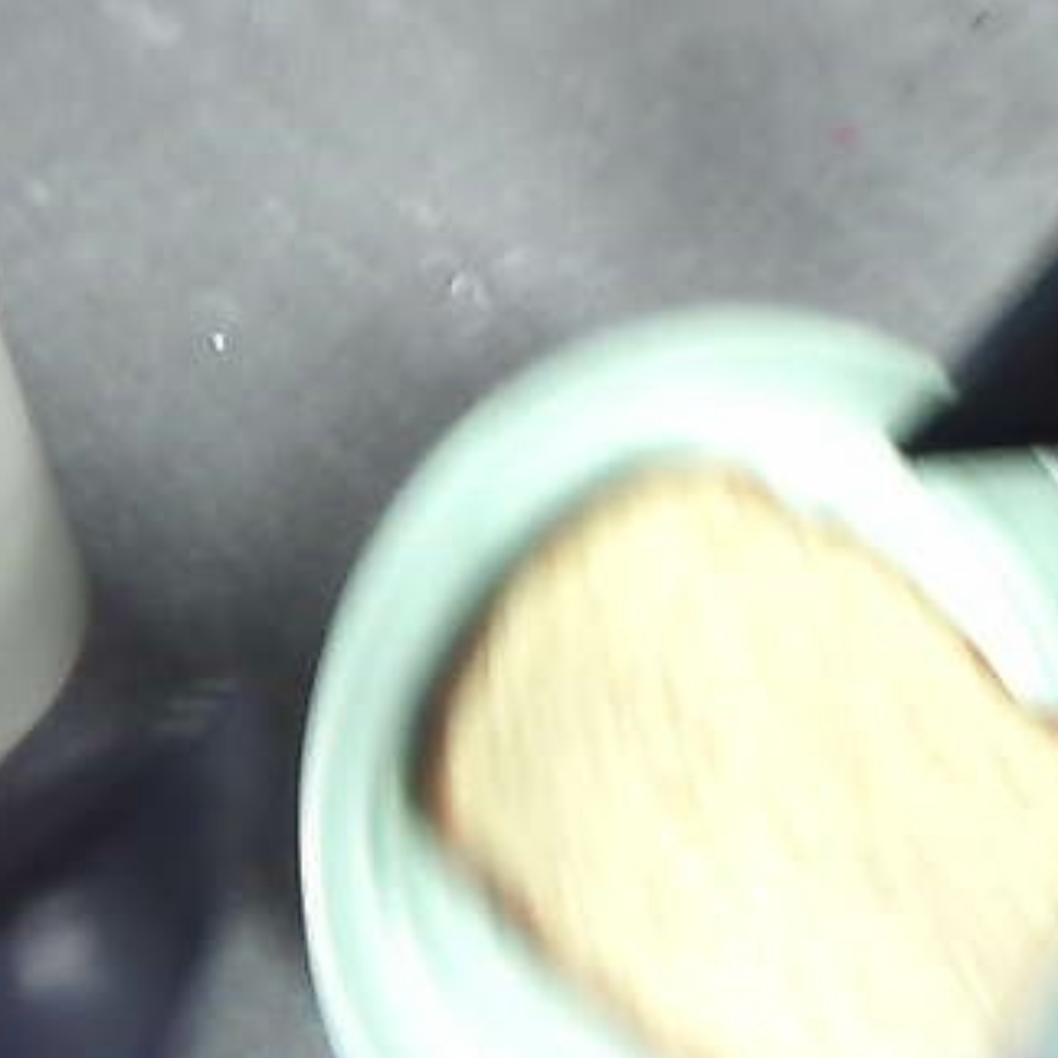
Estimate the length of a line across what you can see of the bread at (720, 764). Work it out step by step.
Real size ≈ 12.0 cm
Edge pixels: (508, 585), (1038, 1033)
Apparent size = sqrt((1038 - 508)^2 + (1033 - 585)^2) = 694 px
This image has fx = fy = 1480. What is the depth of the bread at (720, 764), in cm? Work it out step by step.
Depth = focal length * real size / apparent size = 1480 * 12.0 / 694 = 25.6 cm
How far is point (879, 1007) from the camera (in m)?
0.250
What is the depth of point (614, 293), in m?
0.492
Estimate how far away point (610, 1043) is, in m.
0.256
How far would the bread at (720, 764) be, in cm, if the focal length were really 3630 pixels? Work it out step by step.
Depth = focal length * real size / apparent size = 3630 * 12.0 / 694 = 62.8 cm
